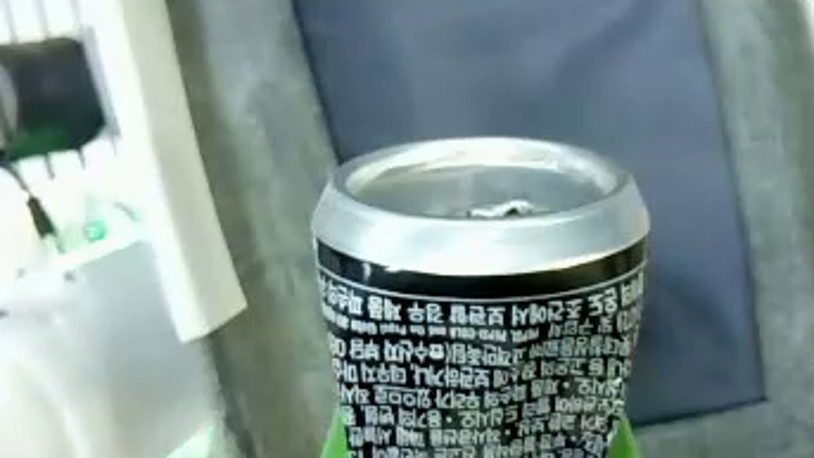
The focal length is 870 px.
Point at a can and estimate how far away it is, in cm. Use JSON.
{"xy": [480, 259], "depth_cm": 10.7}
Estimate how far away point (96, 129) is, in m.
0.55
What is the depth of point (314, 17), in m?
0.35
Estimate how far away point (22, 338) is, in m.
0.40
